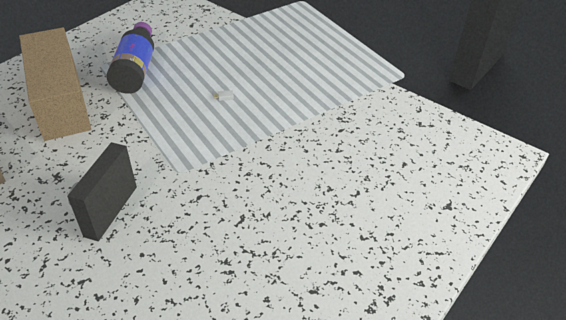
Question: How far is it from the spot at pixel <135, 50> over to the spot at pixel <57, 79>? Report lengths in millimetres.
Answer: 131

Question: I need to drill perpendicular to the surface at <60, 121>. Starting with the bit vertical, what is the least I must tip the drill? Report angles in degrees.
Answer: 90

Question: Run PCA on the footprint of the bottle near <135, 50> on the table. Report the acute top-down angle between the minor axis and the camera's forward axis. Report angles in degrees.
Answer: 89

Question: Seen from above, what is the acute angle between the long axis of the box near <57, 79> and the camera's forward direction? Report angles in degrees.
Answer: 24

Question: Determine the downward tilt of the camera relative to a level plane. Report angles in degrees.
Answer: 45

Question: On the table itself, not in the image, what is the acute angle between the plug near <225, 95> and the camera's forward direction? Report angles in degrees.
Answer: 80

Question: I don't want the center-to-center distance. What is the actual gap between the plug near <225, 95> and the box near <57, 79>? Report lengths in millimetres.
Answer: 179

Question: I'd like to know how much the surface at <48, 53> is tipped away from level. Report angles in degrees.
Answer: 0

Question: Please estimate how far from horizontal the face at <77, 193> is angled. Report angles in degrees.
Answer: 0

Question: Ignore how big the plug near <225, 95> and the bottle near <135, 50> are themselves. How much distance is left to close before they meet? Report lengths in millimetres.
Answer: 106

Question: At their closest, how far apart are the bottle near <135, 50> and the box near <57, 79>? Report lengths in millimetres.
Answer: 39

